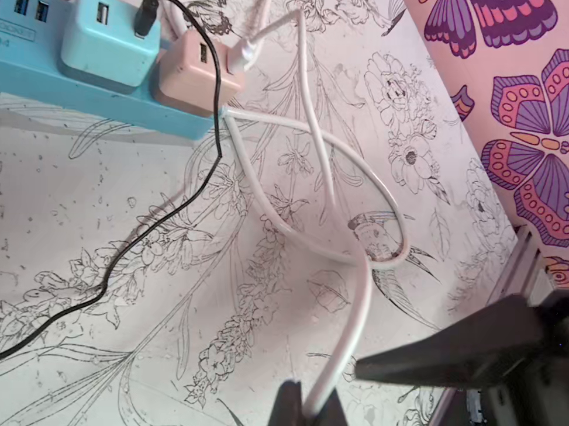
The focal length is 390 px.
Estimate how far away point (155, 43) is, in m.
0.207
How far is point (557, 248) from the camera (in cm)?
61.9
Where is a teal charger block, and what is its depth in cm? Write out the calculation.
Pixel: (107, 52)
Edges: (95, 75), (126, 4)
Span in pixels = √((126 - 95)² + (75 - 4)²) = 77 px
Actual span ≈ 3.8 cm
Distance from the camera = focal length · actual span / span in pixels = 390 · 3.8 / 77 = 19.2 cm
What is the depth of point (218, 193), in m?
0.295
